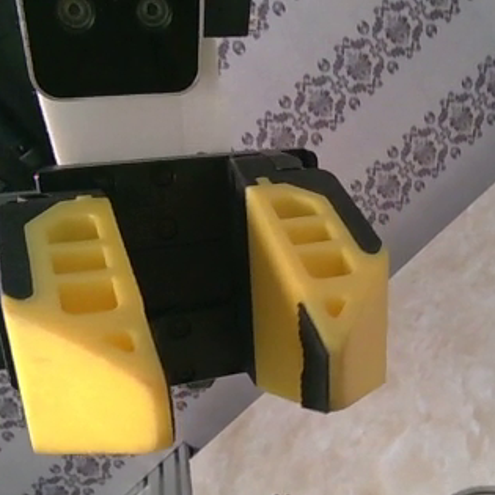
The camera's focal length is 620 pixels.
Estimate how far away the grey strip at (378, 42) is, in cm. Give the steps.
Real span ≈ 6.3 cm
Opposite edges: (360, 23), (398, 63)
Apparent span = √((398 - 360)² + (63 - 23)²) = 55 px
Distance from the camera = focal length · real span / apparent span = 620 · 6.3 / 55 = 71.0 cm
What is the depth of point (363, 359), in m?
0.129
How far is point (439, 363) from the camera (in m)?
0.575
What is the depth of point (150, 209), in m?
0.170
